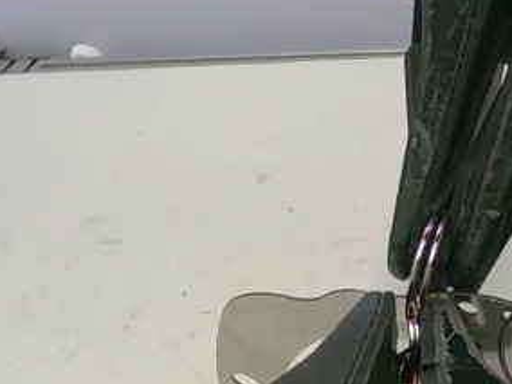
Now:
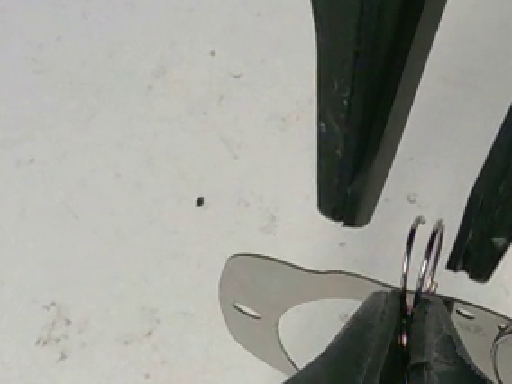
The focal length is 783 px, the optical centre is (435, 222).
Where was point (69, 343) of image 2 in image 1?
out of view
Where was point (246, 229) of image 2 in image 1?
out of view
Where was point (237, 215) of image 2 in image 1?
out of view
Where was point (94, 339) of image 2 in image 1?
out of view
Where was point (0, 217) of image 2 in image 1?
out of view
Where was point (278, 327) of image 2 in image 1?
out of view
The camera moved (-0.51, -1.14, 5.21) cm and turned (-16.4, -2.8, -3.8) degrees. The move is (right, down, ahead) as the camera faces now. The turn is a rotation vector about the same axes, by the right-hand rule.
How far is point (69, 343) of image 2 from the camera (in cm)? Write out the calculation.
Match in image 1: out of view, so can't triangulate
Estimated depth ~ 41.6 cm
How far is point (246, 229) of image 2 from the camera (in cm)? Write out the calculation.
Match in image 1: out of view, so can't triangulate
Estimated depth ~ 44.0 cm
